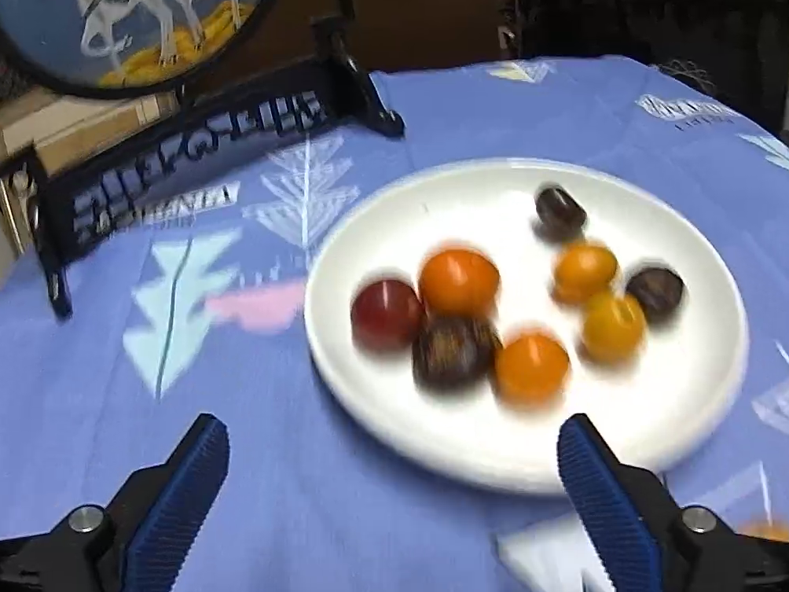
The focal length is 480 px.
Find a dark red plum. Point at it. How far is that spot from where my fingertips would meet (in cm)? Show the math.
Where the fingertips would meet: at (390, 420), depth ~ 13.1 cm
Dark red plum: at (383, 313), depth ~ 24.6 cm
Forward = object depth - fingertip depth = 24.6 - 13.1 = 11.5 cm
Right of the fingertips ~ -0.4 cm
Down from the fingertips ~ -2.5 cm
Total distance = sqrt(forward**2 + right**2 + down**2) = sqrt(11.5**2 + (-0.4)**2 + (-2.5)**2) = 11.8 cm
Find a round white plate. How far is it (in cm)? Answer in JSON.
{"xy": [508, 445], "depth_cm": 21.7}
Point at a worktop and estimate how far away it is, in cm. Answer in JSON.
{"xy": [255, 562], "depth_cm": 19.3}
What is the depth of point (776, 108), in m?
1.120
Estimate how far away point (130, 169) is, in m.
0.405
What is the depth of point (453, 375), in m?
0.232
